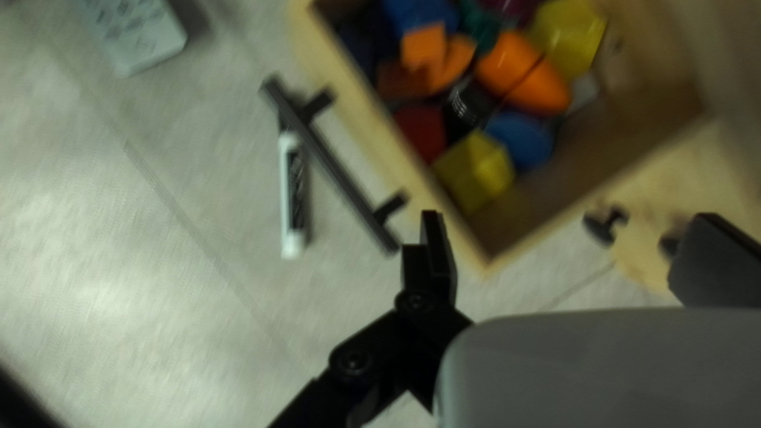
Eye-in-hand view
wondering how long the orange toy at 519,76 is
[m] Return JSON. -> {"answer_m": 0.061}
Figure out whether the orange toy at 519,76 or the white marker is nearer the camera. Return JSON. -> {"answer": "orange toy"}
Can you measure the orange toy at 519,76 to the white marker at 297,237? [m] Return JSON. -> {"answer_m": 0.188}
